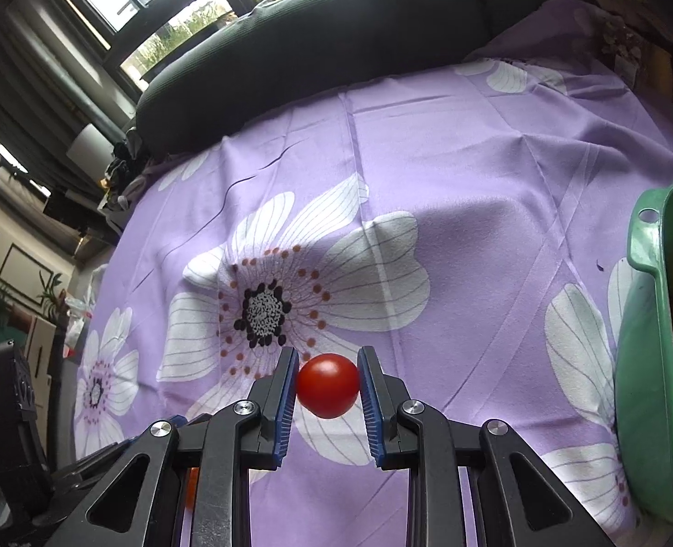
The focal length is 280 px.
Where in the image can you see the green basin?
(641, 380)

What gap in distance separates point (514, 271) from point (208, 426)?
0.16m

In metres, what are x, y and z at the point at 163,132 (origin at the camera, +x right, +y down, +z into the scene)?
(-0.378, -0.316, 0.482)

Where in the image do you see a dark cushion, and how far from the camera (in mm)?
[312,60], 369 mm

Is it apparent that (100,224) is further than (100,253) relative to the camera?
No

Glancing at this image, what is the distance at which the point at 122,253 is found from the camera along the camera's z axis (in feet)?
1.29

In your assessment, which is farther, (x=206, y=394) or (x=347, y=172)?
(x=347, y=172)

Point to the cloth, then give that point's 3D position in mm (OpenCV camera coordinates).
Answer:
[445,160], at (96, -100, 223)

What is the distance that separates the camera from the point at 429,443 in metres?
0.06

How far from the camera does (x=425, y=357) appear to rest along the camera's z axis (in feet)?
0.50

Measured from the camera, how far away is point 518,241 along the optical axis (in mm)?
139

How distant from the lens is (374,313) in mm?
175

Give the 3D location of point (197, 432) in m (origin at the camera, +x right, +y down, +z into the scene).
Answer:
(-0.041, 0.047, 0.066)

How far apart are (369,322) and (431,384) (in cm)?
5.5

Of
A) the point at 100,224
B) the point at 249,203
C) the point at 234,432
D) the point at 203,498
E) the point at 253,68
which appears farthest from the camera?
the point at 100,224

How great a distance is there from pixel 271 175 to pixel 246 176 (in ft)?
0.10

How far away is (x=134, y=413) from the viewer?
0.695 feet

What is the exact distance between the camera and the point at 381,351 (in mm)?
166

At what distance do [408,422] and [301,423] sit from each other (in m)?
0.11

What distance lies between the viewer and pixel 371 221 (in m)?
0.18
